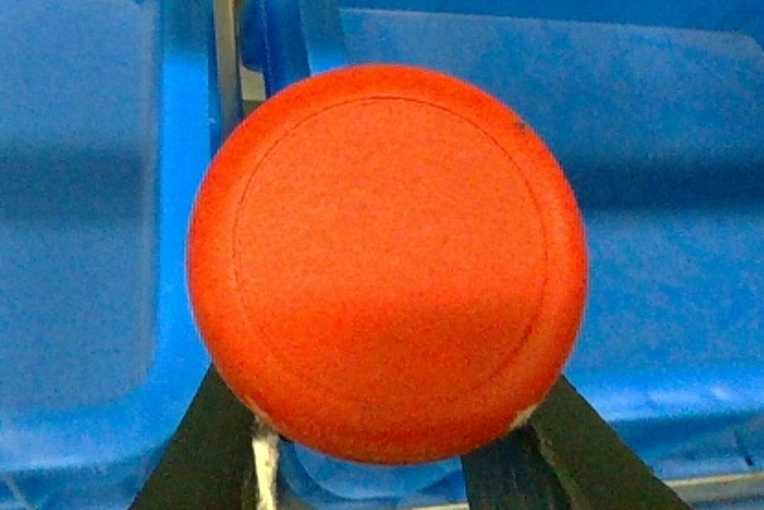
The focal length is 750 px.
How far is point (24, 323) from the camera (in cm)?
35.6
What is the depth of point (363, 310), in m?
0.064
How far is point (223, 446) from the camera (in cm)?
6.7
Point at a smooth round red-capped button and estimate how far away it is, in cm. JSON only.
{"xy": [389, 260], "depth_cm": 6.6}
